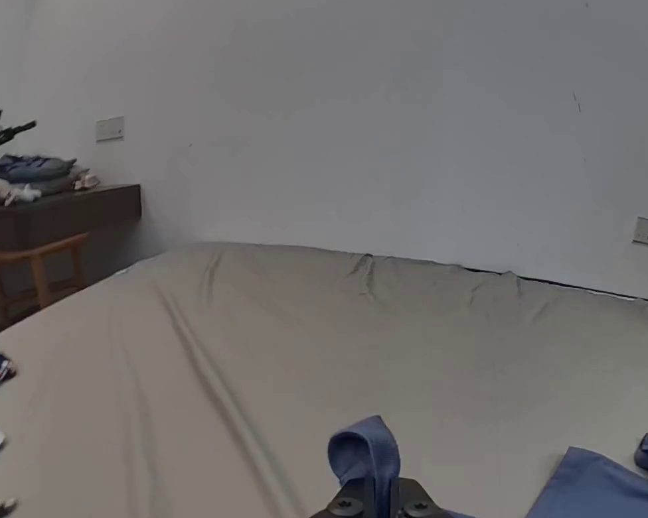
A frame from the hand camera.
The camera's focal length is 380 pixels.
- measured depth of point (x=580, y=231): 4 ft
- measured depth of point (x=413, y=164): 4 ft
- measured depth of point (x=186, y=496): 1 ft
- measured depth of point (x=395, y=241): 4 ft
